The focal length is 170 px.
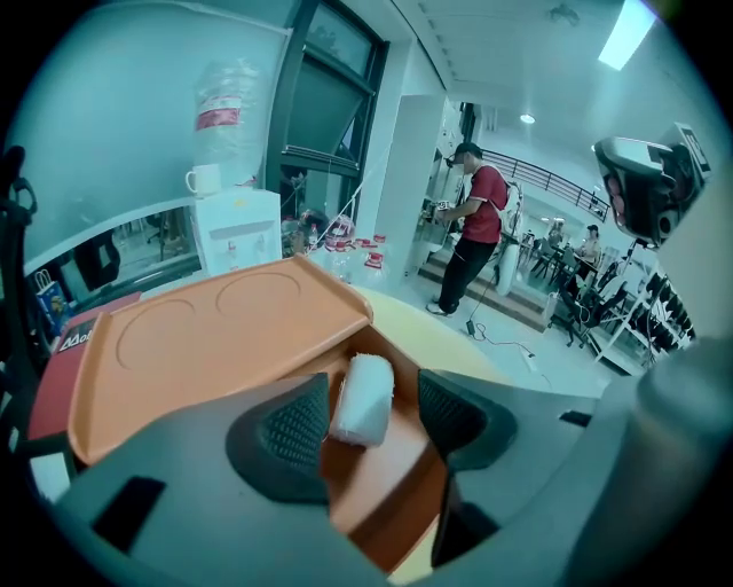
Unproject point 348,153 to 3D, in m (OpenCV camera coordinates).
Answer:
(-0.194, -1.352, 1.423)

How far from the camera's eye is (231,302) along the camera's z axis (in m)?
0.125

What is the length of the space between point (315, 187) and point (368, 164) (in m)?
0.588

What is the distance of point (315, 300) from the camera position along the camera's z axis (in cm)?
14.8

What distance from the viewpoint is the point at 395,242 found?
1598 mm

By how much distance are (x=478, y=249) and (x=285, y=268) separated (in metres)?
1.356

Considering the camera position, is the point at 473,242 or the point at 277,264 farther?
the point at 473,242

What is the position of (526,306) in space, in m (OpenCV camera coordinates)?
(1.974, 0.191, 1.730)

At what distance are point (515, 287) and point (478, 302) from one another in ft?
2.947

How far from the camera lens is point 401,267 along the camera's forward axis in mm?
1660

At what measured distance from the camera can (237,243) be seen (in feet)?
1.642

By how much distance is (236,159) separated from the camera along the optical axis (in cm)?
39.1

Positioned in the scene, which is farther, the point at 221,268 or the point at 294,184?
the point at 294,184

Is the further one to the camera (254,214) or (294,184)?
(294,184)

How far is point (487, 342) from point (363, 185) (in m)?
1.836

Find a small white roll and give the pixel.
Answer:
(364, 398)

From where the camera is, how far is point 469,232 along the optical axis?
3.732 ft

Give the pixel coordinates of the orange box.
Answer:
(369, 485)

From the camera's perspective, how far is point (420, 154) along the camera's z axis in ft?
3.865
